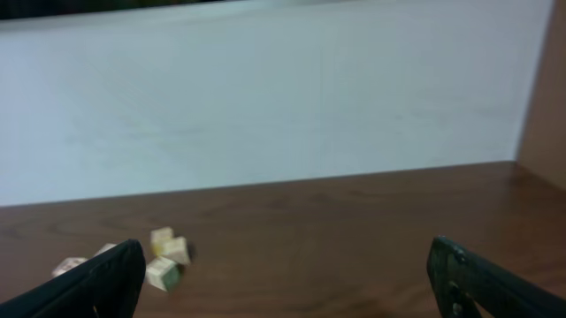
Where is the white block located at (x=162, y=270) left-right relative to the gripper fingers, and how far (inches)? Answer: 6.4 in left.
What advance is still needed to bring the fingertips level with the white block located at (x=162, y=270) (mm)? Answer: 219 mm.
